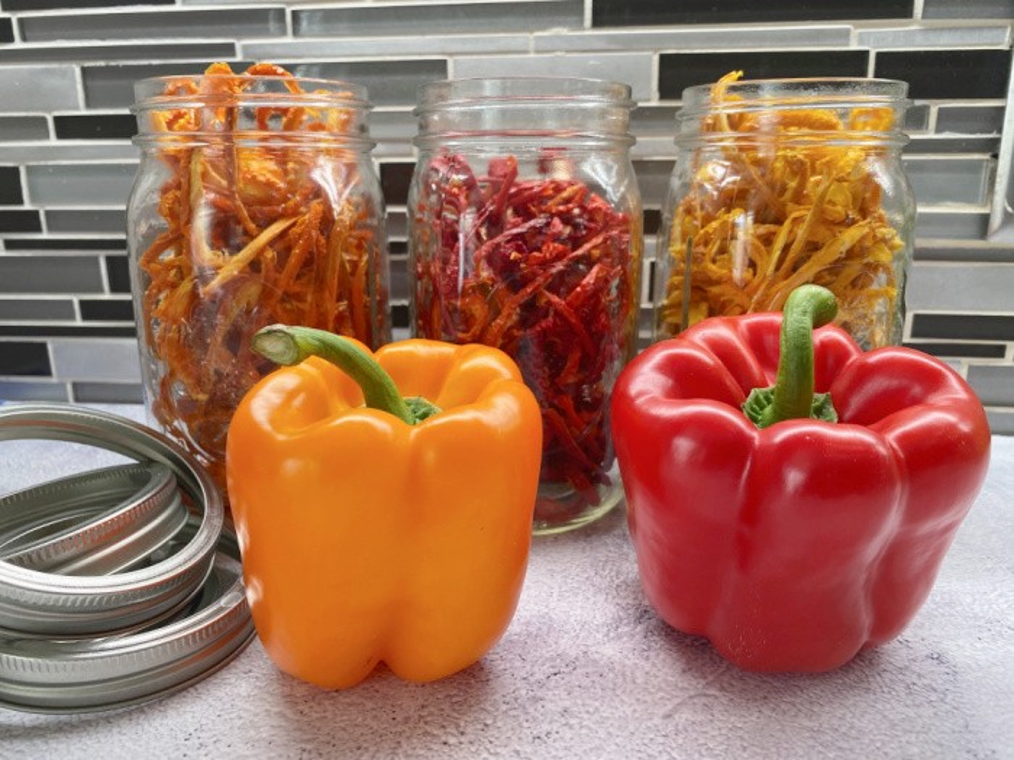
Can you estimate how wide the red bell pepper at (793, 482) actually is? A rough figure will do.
0.11 m
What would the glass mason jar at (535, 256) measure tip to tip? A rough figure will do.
0.16 m
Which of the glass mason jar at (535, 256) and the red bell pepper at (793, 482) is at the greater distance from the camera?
the glass mason jar
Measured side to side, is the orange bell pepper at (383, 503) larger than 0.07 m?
yes
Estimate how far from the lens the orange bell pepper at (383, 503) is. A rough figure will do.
0.36 m
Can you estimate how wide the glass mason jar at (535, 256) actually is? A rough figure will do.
0.08 m
